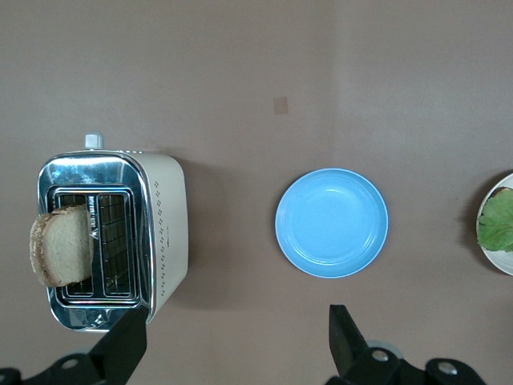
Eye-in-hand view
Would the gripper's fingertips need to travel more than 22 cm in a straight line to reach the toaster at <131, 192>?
yes
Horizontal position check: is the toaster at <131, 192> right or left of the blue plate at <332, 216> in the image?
left
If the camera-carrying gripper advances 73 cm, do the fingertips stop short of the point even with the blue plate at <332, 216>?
no
